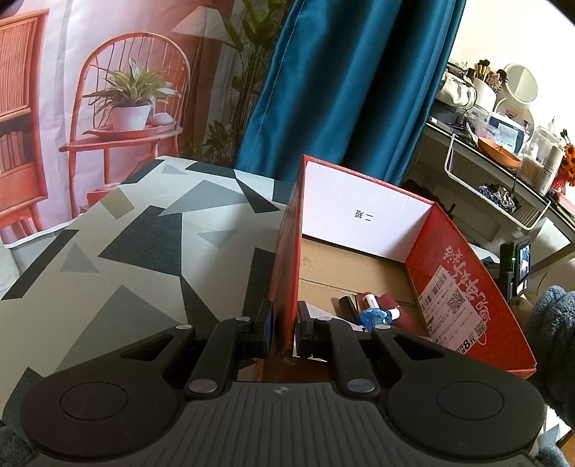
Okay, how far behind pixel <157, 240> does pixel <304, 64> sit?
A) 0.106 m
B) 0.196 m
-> A)
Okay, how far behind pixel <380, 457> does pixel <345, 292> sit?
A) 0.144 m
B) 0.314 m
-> B)
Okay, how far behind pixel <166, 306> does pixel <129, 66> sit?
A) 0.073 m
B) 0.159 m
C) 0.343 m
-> C)
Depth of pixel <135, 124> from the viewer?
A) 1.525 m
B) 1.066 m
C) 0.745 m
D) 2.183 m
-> C)
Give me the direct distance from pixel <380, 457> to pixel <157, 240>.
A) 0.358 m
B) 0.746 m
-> A)
